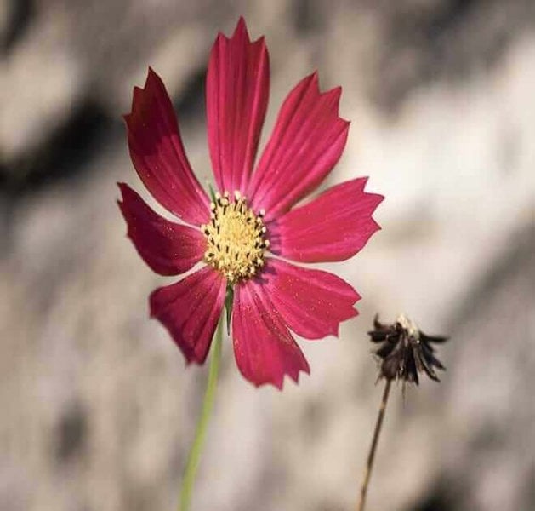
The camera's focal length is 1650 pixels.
The yellow disc floret at (235,238) is approximately 0.011 metres in width.
The actual length of the dried seed head at (405,350) is close to 0.014 metres.
The estimate for the length of the yellow disc floret at (235,238) is 0.016 metres.
The red cosmos flower at (247,215) measures 0.060 metres across.
The z-distance from the camera to the dried seed head at (405,350) is 0.266 metres.
The distance between the lens and the red cosmos flower at (247,215) is 0.302 metres.
